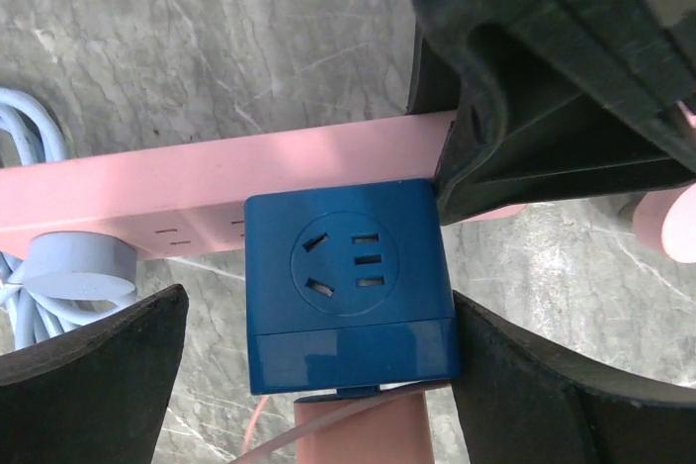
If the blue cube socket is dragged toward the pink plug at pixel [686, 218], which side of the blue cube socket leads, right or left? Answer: right
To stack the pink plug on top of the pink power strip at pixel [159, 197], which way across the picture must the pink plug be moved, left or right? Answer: left
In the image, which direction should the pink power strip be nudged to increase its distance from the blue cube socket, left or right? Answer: left
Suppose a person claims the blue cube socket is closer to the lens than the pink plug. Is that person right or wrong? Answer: right
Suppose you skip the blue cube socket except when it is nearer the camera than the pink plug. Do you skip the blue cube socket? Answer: no
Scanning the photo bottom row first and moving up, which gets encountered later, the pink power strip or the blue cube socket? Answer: the pink power strip
